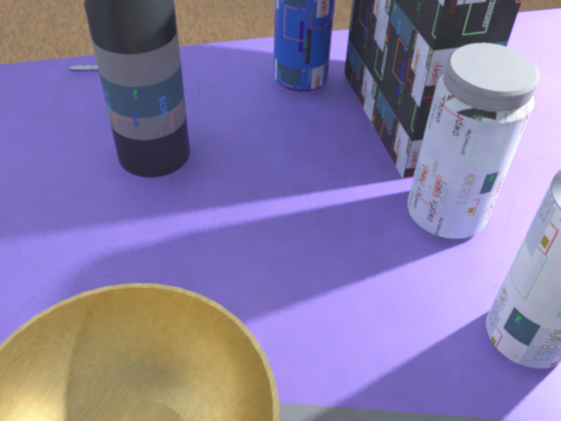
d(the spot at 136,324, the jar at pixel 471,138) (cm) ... 24
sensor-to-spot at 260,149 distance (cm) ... 53
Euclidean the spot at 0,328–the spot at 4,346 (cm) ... 8
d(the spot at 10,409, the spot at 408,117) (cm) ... 33
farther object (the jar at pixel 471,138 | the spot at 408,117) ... spot at 408,117
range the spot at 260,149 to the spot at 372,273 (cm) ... 15
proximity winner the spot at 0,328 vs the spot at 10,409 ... spot at 10,409
